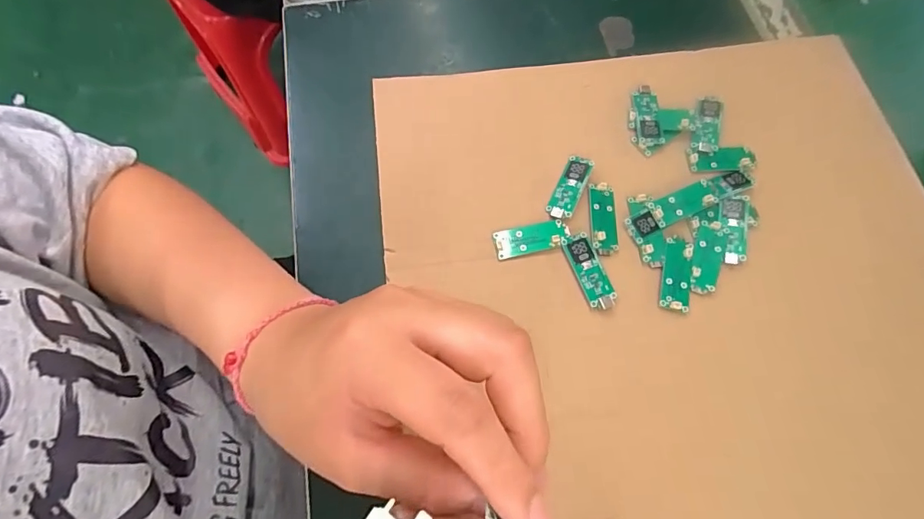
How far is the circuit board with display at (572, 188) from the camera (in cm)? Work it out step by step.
Opposite edges: (583, 158), (555, 220)
Actual size ≈ 4.8 cm
Size in pixels = √((583 - 555)² + (220 - 158)²) = 68 px
Focal length ≈ 460 px
Distance from the camera = focal length · actual size / size in pixels = 460 · 4.8 / 68 = 32.5 cm
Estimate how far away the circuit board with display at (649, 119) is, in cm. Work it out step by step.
Opposite edges: (640, 86), (649, 151)
Actual size ≈ 5.0 cm
Size in pixels = √((649 - 640)² + (151 - 86)²) = 66 px
Distance from the camera = focal length · actual size / size in pixels = 460 · 5.0 / 66 = 34.8 cm
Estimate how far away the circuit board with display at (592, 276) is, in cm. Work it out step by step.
Opposite edges: (570, 235), (607, 310)
Actual size ≈ 5.5 cm
Size in pixels = √((607 - 570)² + (310 - 235)²) = 84 px
Distance from the camera = focal length · actual size / size in pixels = 460 · 5.5 / 84 = 30.1 cm
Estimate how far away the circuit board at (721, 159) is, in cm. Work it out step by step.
Opposite edges: (688, 163), (755, 156)
Actual size ≈ 5.0 cm
Size in pixels = √((755 - 688)² + (163 - 156)²) = 67 px
Distance from the camera = focal length · actual size / size in pixels = 460 · 5.0 / 67 = 34.3 cm
